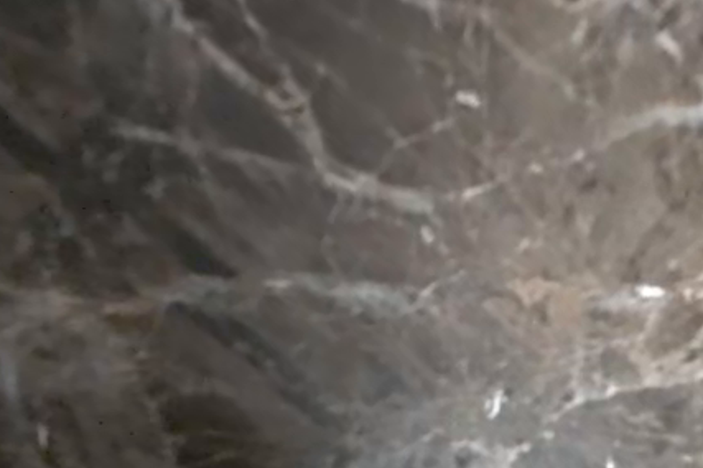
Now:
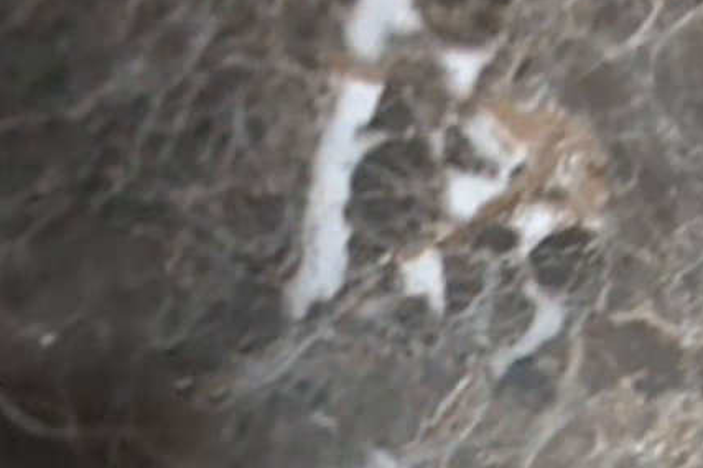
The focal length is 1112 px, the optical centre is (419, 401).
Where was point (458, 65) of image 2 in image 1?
out of view
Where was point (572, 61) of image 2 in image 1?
out of view
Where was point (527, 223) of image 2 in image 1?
out of view
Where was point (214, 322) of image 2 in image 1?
out of view
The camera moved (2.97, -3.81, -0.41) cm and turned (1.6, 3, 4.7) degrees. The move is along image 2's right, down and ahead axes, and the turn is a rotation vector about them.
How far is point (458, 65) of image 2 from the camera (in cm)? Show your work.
In image 1: out of view, so can't triangulate
Estimated depth ≈ 12.9 cm
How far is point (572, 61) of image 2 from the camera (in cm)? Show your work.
In image 1: out of view, so can't triangulate
Estimated depth ≈ 13.5 cm
